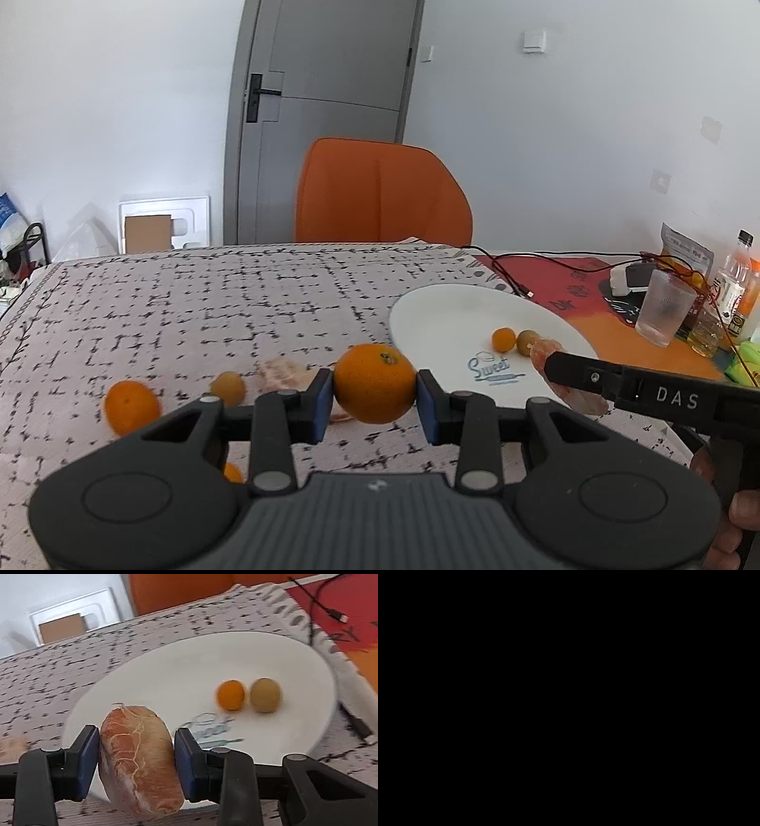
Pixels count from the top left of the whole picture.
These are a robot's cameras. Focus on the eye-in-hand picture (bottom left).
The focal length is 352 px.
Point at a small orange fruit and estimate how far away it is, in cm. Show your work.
Location: (231, 695)
Edge pixels: (230, 679), (230, 711)
Apparent size = 711 - 679 = 32 px
Actual size ≈ 2.5 cm
Distance from the camera = focal length · actual size / apparent size = 352 · 2.5 / 32 = 27.5 cm
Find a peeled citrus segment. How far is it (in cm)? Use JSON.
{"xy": [141, 759], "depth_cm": 11.7}
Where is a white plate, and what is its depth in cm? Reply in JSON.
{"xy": [167, 669], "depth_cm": 32.9}
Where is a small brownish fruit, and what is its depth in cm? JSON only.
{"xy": [265, 695], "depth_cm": 24.7}
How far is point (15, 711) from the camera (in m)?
0.39
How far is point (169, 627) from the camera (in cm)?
47.2
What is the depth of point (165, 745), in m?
0.12
